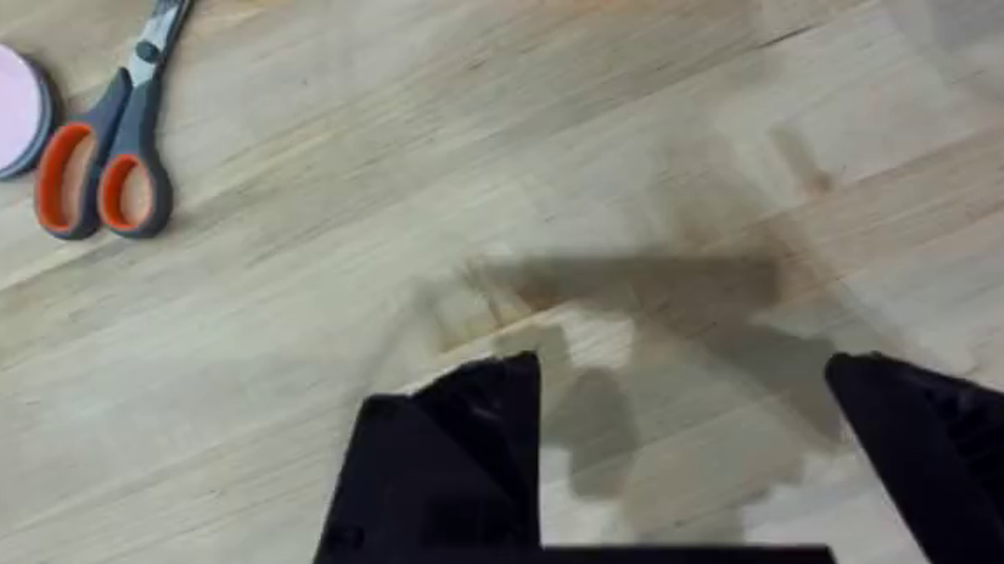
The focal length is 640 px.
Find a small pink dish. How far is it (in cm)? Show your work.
Pixel: (11, 107)
Opposite edges: (19, 55), (19, 174)
Span in pixels = 174 - 55 = 119 px
Physical span ~ 6.8 cm
Distance = focal length * physical span / span in pixels = 640 * 6.8 / 119 = 36.6 cm
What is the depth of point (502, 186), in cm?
36.7
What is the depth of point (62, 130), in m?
0.37
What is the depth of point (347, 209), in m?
0.37
